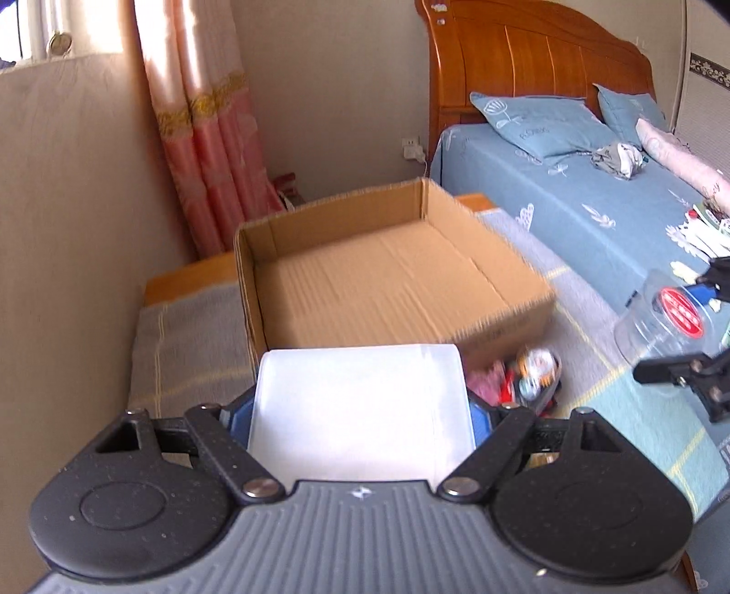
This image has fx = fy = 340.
Quick one: the surface at (75, 288) or the white plastic tub @ (361, 411), which is farther out from the camera? Reply in plain English.

the surface at (75, 288)

Please report the distance between the lens and the surface at (153, 127). [millimeters] Reply in plain English.

542 millimeters, roughly.

Along the viewing direction, how far away is the surface at (393, 326)? [millimeters] Reply in plain English.

About 327 millimeters.

Ranking the surface at (633, 200) and the surface at (195, 146) by distance from the camera, which comes out farther? Reply in plain English.

The surface at (633, 200) lies farther out.

what is distance between the surface at (633, 200) and the white plastic tub @ (361, 411)
[millimeters] Reply in plain English.

Around 1114 millimeters.

Camera-to-surface at (232, 268) range? [millimeters] Reply in plain English.

I'd say 432 millimeters.

How far off is the surface at (195, 217) from whoever took this picture? [millimeters] Reply in plain English.

Depth: 650 millimeters.

